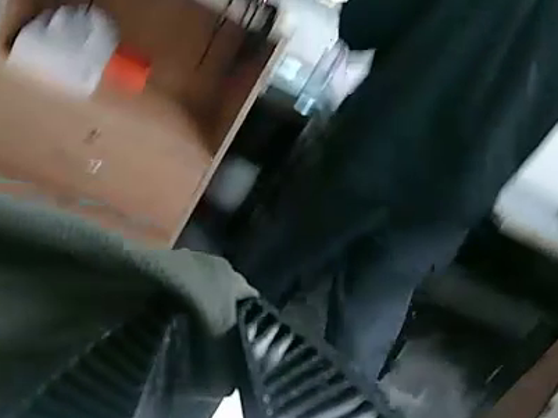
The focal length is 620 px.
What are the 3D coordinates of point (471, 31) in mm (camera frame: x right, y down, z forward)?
(295, -274, 982)

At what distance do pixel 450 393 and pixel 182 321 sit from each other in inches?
92.18

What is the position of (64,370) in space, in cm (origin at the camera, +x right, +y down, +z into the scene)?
(-3.4, 2.6, 9.9)

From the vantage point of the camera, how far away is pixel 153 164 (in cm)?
145.7

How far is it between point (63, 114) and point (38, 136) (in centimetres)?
9.3

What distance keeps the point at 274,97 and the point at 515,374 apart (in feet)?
4.18

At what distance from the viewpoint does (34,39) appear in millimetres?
1579

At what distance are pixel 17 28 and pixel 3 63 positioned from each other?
184mm

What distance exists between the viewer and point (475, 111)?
1.04 metres

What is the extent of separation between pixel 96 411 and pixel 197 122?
61.56 inches

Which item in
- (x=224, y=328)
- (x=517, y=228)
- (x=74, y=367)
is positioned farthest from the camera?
(x=517, y=228)

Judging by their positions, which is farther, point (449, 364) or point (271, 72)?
point (449, 364)

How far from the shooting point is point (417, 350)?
2.40 metres

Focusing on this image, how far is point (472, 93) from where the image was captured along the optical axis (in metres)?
1.03

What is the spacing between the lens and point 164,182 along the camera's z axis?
146.3 centimetres

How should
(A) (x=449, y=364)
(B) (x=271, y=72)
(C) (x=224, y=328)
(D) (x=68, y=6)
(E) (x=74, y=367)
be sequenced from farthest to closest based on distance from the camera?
1. (A) (x=449, y=364)
2. (D) (x=68, y=6)
3. (B) (x=271, y=72)
4. (C) (x=224, y=328)
5. (E) (x=74, y=367)

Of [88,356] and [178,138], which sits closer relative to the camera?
[88,356]

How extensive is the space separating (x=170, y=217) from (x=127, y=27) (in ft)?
1.89

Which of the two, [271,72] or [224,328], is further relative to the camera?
[271,72]

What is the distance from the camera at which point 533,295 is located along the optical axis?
215.1 cm

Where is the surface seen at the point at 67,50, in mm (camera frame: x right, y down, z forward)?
(-552, -413, 1610)

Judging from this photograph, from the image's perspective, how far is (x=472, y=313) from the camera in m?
2.17

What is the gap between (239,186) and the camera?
225.3 centimetres
